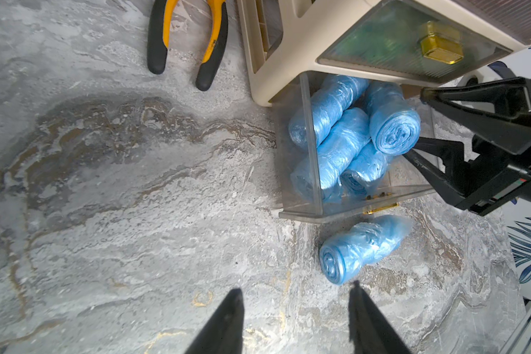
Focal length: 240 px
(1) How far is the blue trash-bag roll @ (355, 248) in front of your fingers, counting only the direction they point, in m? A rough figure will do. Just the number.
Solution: 0.11
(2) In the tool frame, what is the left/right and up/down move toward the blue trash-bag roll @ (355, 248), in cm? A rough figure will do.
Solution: right: 5, down: 8
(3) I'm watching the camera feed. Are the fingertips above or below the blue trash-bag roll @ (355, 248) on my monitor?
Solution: below
